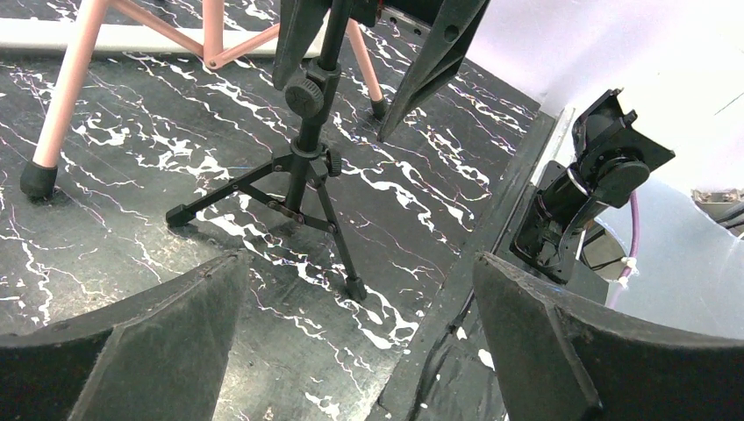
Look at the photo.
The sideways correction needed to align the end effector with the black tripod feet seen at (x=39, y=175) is 23.8 cm to the left.
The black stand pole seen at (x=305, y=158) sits 14.4 cm from the gripper's fingertips.
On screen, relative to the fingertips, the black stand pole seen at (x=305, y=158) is higher.
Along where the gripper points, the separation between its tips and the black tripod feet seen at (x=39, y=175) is 11.6 cm.
